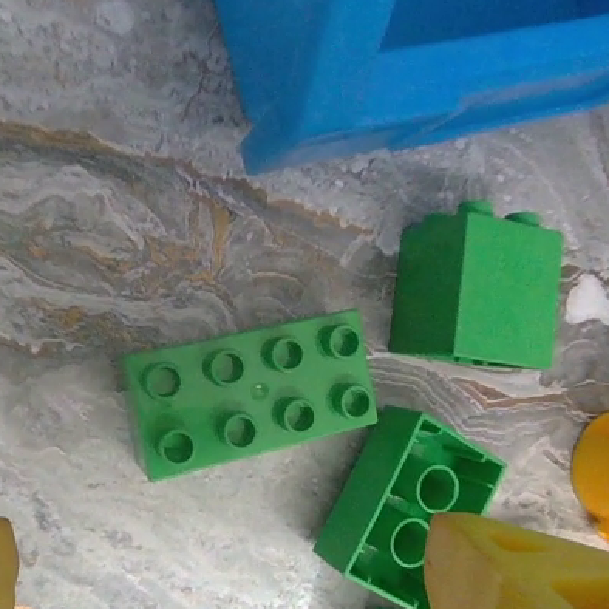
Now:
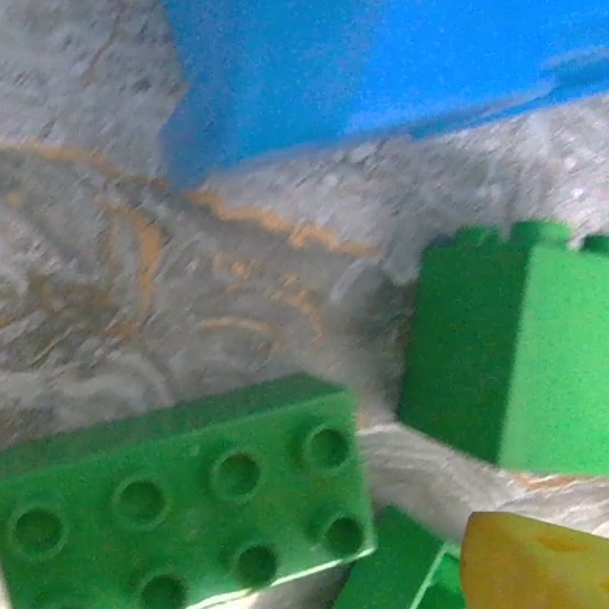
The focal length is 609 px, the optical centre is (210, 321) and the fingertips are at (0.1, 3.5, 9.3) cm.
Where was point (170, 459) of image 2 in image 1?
[245, 344]
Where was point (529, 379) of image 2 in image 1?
[471, 298]
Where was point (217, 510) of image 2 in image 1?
[276, 378]
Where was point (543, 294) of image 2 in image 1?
[477, 241]
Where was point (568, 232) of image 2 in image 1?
[494, 210]
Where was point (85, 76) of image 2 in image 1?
[182, 114]
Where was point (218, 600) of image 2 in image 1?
[275, 445]
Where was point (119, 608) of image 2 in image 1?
[214, 438]
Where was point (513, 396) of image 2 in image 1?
[461, 309]
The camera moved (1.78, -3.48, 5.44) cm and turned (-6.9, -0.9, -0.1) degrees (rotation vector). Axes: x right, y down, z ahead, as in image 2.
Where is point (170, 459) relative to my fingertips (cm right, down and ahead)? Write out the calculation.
In image 1: (245, 344)
Lens distortion: small
Without the rotation = (245, 344) rotated by (6.9, 0.9, 0.1) degrees = (255, 271)
Parallax in y = 271 - 459 = -188 px
Pixels from centre = 271 - 321 = -50 px
Depth = (focal length × move down - pixels from centre × move ahead) / parallax = (609 × (-3.48) - (-50) × 5.44) / (-188) = (-2119.32 - (-272)) / (-188) = -1847.32 / (-188) = 9.8 cm
Right of the camera = (x - centre x) × depth / focal length = (170 - 210) × 9.8 / 609 = -0.6 cm
Down from the camera = (y - centre y) × depth / focal length = (459 - 321) × 9.8 / 609 = 2.2 cm
From the fingertips = (right, down, depth) - fingertips = (-0.6, 2.2, 9.8) - (0.1, 3.5, 9.3) = (-0.7, -1.3, 0.5) cm
If I closed now, would that point be between the fingertips? maybe
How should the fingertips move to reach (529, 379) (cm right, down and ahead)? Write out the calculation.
In image 1: (471, 298)
Lens distortion: small
Without the rotation = (471, 298) rotated by (6.9, 0.9, 0.1) degrees = (486, 224)
Parallax in y = 224 - 379 = -155 px
Pixels from centre = 224 - 321 = -97 px
Depth = (focal length × move down - pixels from centre × move ahead) / parallax = (609 × (-3.48) - (-97) × 5.44) / (-155) = (-2119.32 - (-527.68)) / (-155) = -1591.64 / (-155) = 10.3 cm
Right of the camera = (x - centre x) × depth / focal length = (529 - 210) × 10.3 / 609 = 5.4 cm
Down from the camera = (y - centre y) × depth / focal length = (379 - 321) × 10.3 / 609 = 1.0 cm
From the fingertips = (right, down, depth) - fingertips = (5.4, 1.0, 10.3) - (0.1, 3.5, 9.3) = (5.3, -2.5, 1.0) cm
If I closed now, would that point be between the fingertips? no
